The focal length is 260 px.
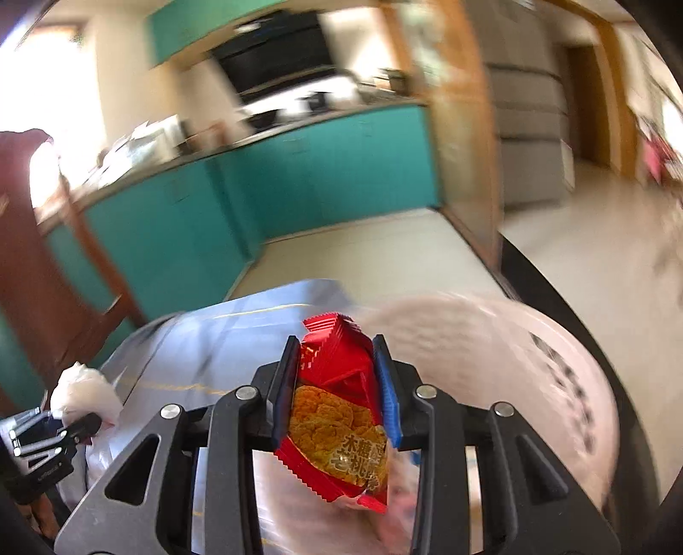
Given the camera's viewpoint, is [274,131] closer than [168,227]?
No

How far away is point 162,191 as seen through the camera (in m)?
0.880

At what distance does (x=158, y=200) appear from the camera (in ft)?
2.802

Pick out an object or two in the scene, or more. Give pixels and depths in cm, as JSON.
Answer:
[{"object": "red snack wrapper", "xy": [337, 410], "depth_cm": 8.9}, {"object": "basket", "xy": [512, 363], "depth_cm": 20.8}]

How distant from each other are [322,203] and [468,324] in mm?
1591

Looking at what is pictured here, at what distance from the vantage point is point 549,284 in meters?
0.829

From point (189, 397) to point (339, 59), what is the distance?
230.3 cm

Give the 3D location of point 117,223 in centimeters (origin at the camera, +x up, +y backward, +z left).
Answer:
(18.1, -63.7, 74.3)

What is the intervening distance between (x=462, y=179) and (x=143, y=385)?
142.3 centimetres

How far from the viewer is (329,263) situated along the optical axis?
1441 mm

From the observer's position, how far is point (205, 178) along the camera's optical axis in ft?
3.941

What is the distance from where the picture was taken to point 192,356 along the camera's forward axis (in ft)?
1.131

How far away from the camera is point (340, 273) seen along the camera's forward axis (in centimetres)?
132.9

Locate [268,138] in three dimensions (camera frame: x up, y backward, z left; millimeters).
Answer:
(898, -1493, 453)

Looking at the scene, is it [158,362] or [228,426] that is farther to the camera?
[158,362]

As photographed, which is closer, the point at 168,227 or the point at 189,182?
the point at 168,227

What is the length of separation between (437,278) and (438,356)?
2.948ft

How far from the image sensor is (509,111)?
112.0cm
